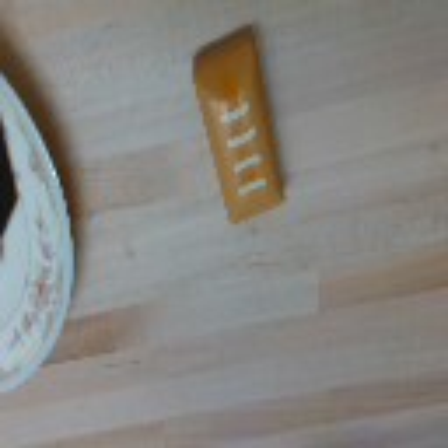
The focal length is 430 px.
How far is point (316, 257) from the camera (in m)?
0.358
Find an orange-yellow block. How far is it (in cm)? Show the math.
Location: (239, 124)
Edge pixels: (207, 131), (269, 119)
Apparent span = √((269 − 207)² + (131 − 119)²) = 63 px
Actual span ≈ 4.4 cm
Distance from the camera = focal length × actual span ÷ apparent span = 430 × 4.4 ÷ 63 = 30.0 cm
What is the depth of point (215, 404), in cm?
40.9
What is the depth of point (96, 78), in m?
0.311
